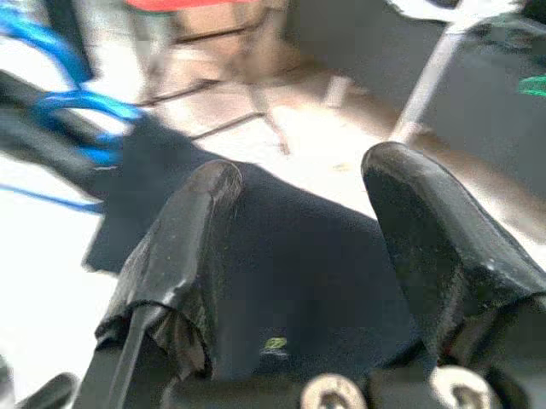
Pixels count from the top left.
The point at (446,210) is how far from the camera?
6.3 cm
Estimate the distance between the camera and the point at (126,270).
6.2 cm
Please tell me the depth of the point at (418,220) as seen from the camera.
6.9 cm
